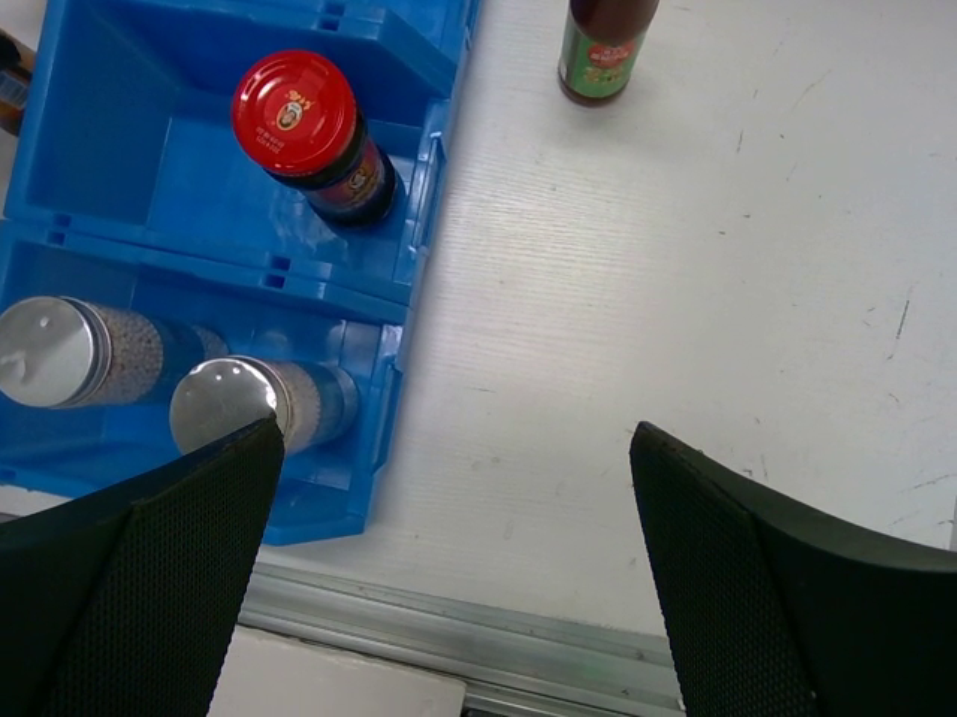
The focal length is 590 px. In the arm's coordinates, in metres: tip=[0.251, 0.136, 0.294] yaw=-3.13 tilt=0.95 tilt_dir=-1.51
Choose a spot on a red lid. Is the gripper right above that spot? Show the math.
Red lid: pixel (293, 103)
Spot straight below the gripper: (497, 411)
Gap right in the picture ≈ -0.103 m
Gap up in the picture ≈ 0.162 m
Picture right, in the arm's axes = (cos(yaw), sin(yaw)) = (cos(-3.13), sin(-3.13)) = (-1.000, -0.012)
Picture up, in the arm's axes = (-sin(yaw), cos(yaw)) = (0.012, -1.000)
Move = gap right * picture right + gap up * picture up = -0.103 * (-1.000, -0.012) + 0.162 * (0.012, -1.000) = (0.105, -0.161) m
Target = tip + move = (0.251, 0.136) + (0.105, -0.161) = (0.356, -0.025) m
Length of the move = sqrt(0.105^2 + (-0.161)^2) = 0.192 m
Lined up (within 0.02 m)? 0.192 >= 0.02, so no
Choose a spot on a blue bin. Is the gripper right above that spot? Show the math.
Blue bin: pixel (141, 209)
Spot straight below the gripper: (497, 411)
Gap right in the picture ≈ -0.270 m
Gap up in the picture ≈ 0.149 m
Picture right, in the arm's axes = (cos(yaw), sin(yaw)) = (cos(-3.13), sin(-3.13)) = (-1.000, -0.012)
Picture up, in the arm's axes = (-sin(yaw), cos(yaw)) = (0.012, -1.000)
Move = gap right * picture right + gap up * picture up = -0.270 * (-1.000, -0.012) + 0.149 * (0.012, -1.000) = (0.272, -0.146) m
Target = tip + move = (0.251, 0.136) + (0.272, -0.146) = (0.523, -0.010) m
Length of the move = sqrt(0.272^2 + (-0.146)^2) = 0.309 m
Lined up (within 0.02 m)? 0.309 >= 0.02, so no
